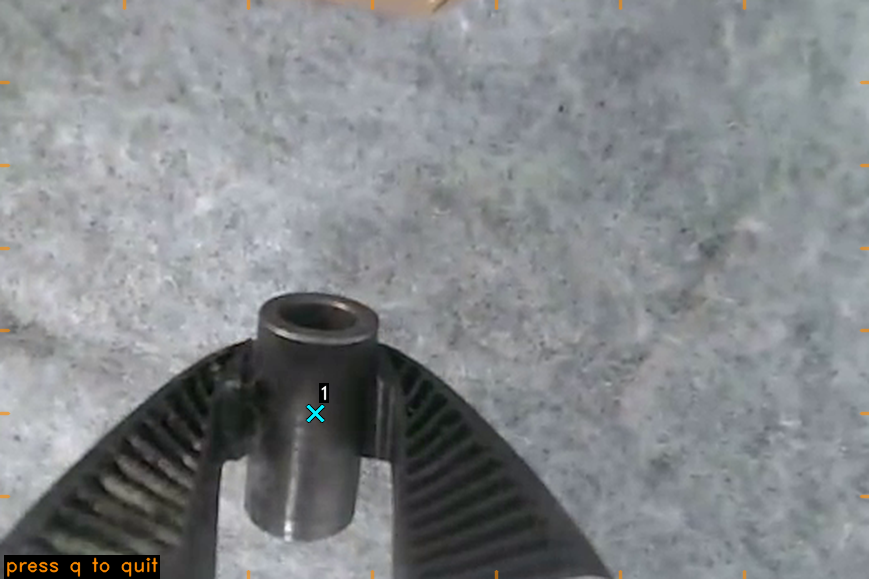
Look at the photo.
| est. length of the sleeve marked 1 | 3.9 centimetres |
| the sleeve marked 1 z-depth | 11.4 centimetres |
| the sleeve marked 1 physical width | 1.9 centimetres |
